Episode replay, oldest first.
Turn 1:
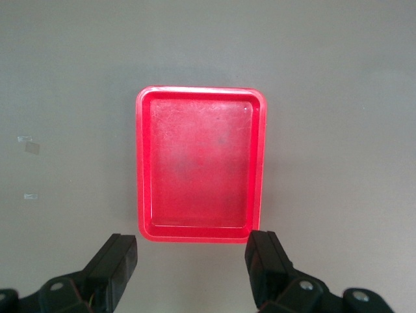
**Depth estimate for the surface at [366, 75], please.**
about 0.52 meters

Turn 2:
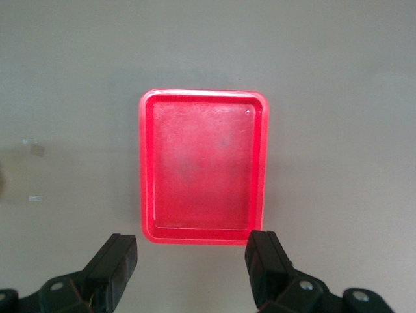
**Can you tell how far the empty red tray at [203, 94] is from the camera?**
about 0.51 meters

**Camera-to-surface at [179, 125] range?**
about 0.54 meters

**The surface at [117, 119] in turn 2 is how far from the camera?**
about 0.54 meters

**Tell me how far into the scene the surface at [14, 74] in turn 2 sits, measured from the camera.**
about 0.53 meters

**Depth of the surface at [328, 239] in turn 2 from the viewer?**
about 0.58 meters

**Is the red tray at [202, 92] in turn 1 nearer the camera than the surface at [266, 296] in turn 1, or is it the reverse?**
the surface at [266, 296] in turn 1

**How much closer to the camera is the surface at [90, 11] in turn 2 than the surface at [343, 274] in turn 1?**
0.09 meters

